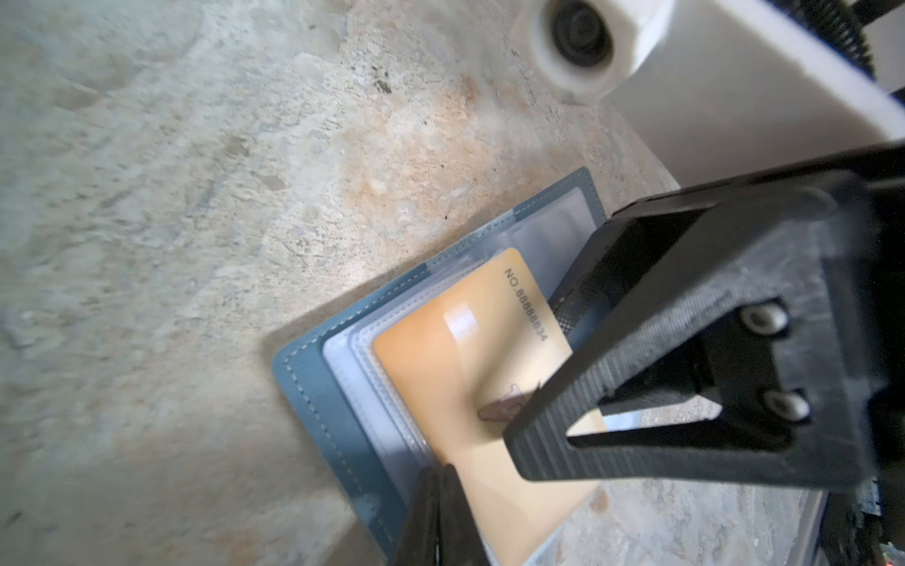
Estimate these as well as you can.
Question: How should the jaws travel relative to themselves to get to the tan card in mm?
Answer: right 12 / up 30 / forward 20

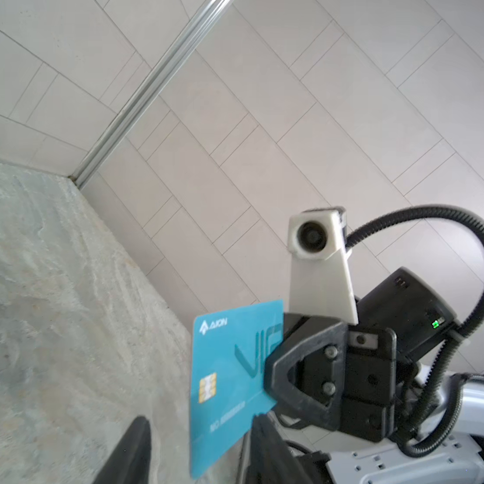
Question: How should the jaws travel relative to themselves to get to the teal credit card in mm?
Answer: right 17 / up 3 / forward 40

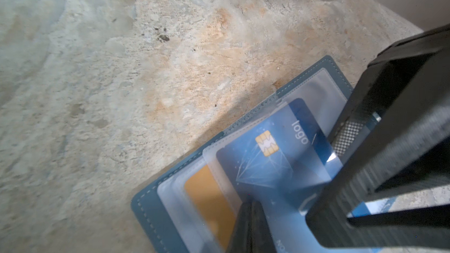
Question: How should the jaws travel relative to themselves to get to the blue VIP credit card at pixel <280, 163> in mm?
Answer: right 17 / up 18 / forward 14

